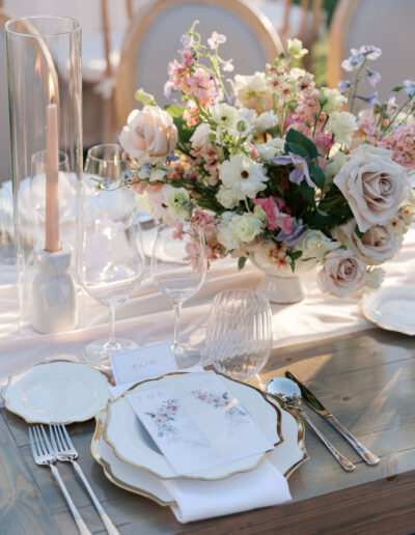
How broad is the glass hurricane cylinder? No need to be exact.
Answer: 0.1 m
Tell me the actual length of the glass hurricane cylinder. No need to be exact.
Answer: 0.5 m
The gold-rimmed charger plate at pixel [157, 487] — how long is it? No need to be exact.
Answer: 0.3 m
